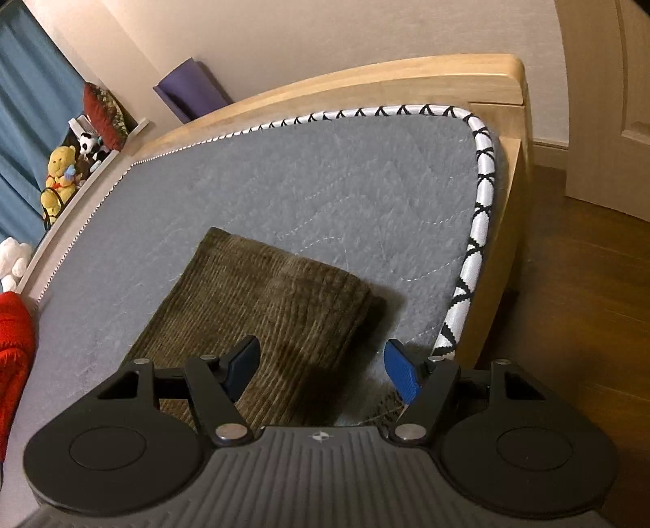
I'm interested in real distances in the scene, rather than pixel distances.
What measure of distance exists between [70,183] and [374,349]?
1665mm

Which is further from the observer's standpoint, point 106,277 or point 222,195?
point 106,277

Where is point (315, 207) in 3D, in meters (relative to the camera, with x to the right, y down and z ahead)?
(-0.007, -0.060, 0.276)

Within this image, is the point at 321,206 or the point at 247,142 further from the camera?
the point at 247,142

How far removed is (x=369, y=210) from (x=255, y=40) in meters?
0.893

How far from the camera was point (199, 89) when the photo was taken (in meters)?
0.956

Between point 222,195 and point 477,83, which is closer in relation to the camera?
point 477,83

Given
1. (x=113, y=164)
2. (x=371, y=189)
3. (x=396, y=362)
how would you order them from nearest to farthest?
(x=396, y=362) → (x=371, y=189) → (x=113, y=164)

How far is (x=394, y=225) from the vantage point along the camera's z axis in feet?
0.715

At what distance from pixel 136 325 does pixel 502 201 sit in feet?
1.356

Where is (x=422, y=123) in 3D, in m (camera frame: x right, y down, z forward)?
(0.104, -0.155, 0.277)

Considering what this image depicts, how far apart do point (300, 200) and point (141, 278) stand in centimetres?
28.0

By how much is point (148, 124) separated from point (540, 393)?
1.629 m

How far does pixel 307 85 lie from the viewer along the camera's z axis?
387 millimetres

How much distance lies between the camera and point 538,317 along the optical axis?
0.540 m

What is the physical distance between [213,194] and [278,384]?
34.3 cm

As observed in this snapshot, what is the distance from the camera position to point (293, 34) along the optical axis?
0.670 m

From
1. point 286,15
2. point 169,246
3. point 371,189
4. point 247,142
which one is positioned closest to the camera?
point 371,189

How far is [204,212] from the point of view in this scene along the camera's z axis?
1.317ft

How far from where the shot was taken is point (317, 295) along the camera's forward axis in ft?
0.602

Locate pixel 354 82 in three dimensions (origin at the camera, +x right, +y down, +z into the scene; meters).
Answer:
(0.039, -0.235, 0.322)

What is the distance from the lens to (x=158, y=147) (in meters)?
0.887

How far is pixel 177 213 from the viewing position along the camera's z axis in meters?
0.463
